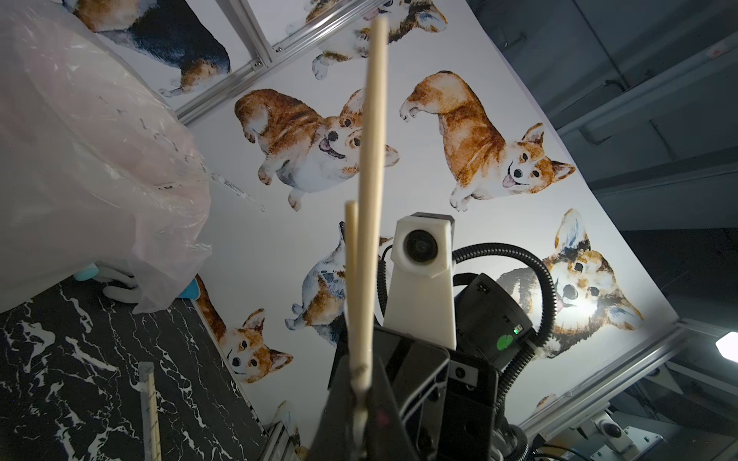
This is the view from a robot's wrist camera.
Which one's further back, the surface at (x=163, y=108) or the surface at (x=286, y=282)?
surface at (x=286, y=282)
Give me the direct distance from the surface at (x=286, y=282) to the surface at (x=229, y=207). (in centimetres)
23.1
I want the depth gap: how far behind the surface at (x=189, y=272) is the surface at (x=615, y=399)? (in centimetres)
32.6
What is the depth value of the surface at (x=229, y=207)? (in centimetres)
65.4
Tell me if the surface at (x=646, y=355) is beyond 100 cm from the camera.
No
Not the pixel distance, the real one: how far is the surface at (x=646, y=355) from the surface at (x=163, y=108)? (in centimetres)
101.1
